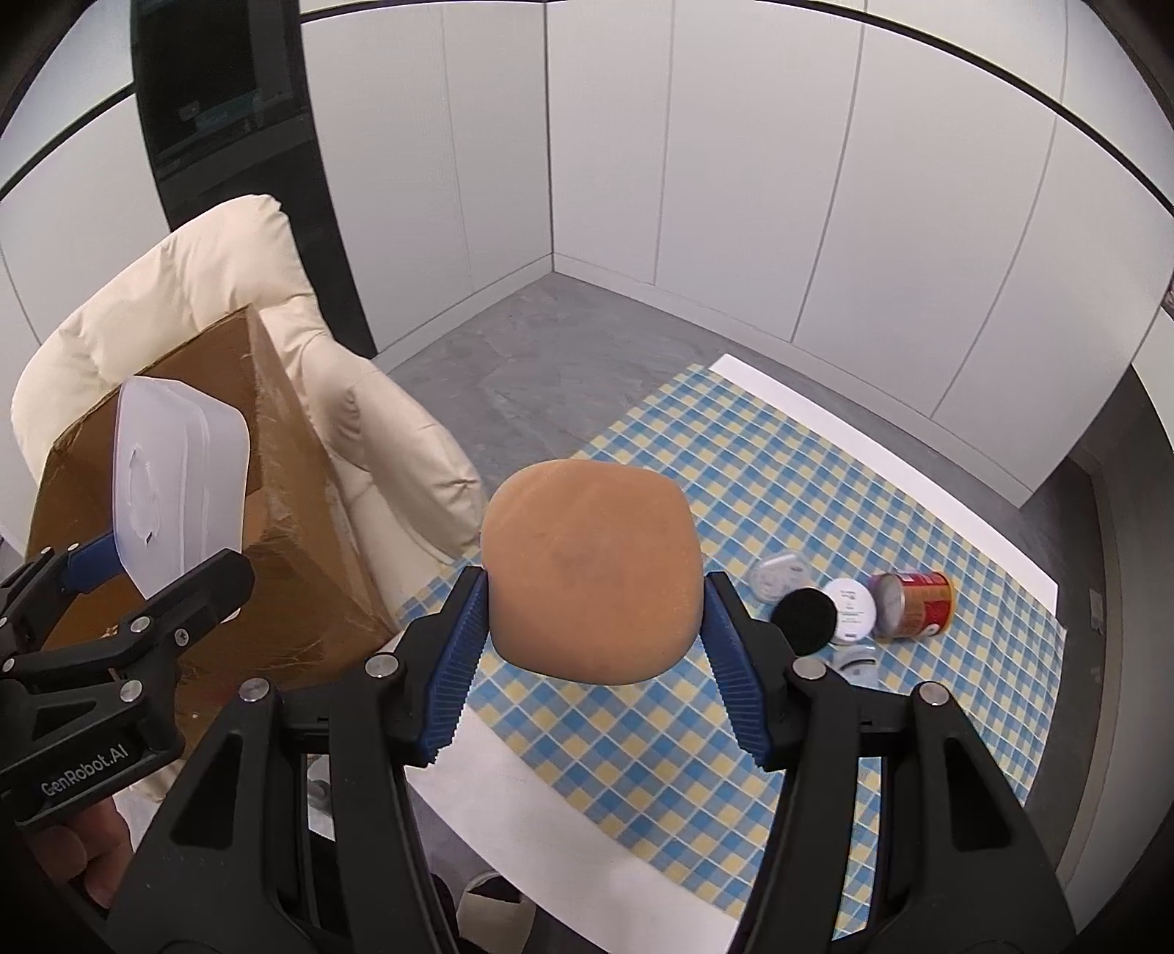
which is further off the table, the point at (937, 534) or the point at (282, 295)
The point at (282, 295) is higher.
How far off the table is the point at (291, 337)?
Its height is 2.9 inches.
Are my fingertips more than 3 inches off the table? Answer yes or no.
yes
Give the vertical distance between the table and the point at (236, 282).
Its height is 6.2 inches.
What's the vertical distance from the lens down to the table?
The camera is at 12.7 inches.
